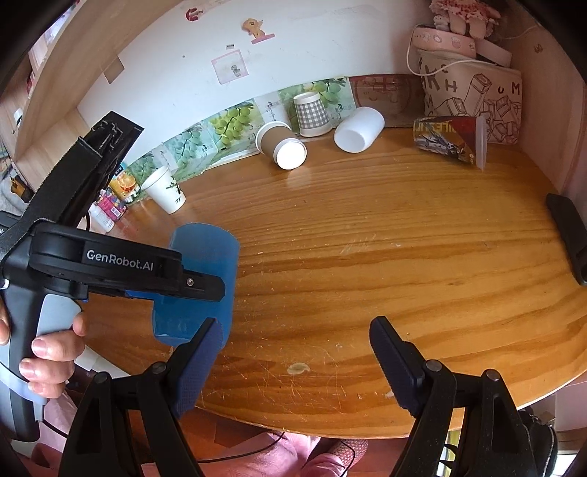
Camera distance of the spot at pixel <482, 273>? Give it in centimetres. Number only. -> 16.5
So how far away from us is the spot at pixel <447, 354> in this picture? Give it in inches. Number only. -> 5.5
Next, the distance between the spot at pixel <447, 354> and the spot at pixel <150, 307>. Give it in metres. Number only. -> 0.356
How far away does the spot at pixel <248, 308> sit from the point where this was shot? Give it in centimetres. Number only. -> 22.4
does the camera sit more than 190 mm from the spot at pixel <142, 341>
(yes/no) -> Yes.
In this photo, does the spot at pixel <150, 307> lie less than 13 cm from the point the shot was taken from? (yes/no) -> No.
